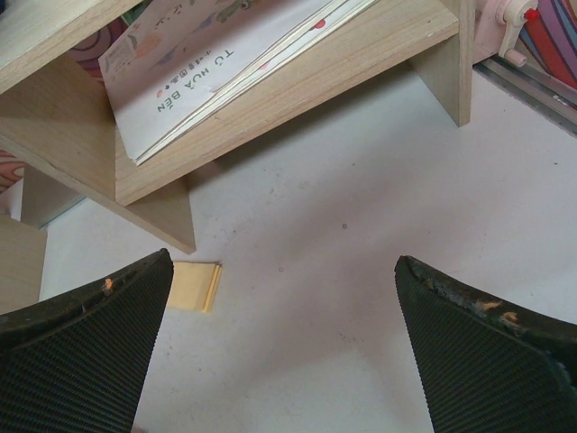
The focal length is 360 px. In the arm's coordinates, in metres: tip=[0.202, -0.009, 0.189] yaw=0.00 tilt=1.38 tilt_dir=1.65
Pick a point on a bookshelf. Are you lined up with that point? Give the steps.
Bookshelf: pixel (57, 119)
Going straight down, the gripper lands at: (370, 336)
Gap right in the picture ≈ -0.203 m
Gap up in the picture ≈ 0.151 m
Picture right, in the arm's axes = (cos(yaw), sin(yaw)) = (cos(0.00), sin(0.00)) = (1.000, 0.000)
Picture up, in the arm's axes = (-sin(yaw), cos(yaw)) = (0.000, 1.000)
Move = gap right × picture right + gap up × picture up = -0.203 × (1.000, 0.000) + 0.151 × (0.000, 1.000) = (-0.203, 0.151) m
Target = tip + move = (0.202, -0.009) + (-0.203, 0.151) = (-0.001, 0.142) m
Distance to move = √((-0.203)² + 0.151²) = 0.253 m
Lined up (within 0.02 m)? 0.253 ≥ 0.02, so no
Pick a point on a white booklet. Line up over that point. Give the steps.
White booklet: pixel (191, 54)
Going straight down, the gripper lands at: (370, 336)
Gap right in the picture ≈ -0.113 m
Gap up in the picture ≈ 0.232 m
Picture right, in the arm's axes = (cos(yaw), sin(yaw)) = (cos(0.00), sin(0.00)) = (1.000, 0.000)
Picture up, in the arm's axes = (-sin(yaw), cos(yaw)) = (0.000, 1.000)
Move = gap right × picture right + gap up × picture up = -0.113 × (1.000, 0.000) + 0.232 × (0.000, 1.000) = (-0.113, 0.232) m
Target = tip + move = (0.202, -0.009) + (-0.113, 0.232) = (0.089, 0.223) m
Distance to move = √((-0.113)² + 0.232²) = 0.258 m
Lined up already (within 0.02 m)? 0.258 ≥ 0.02, so no
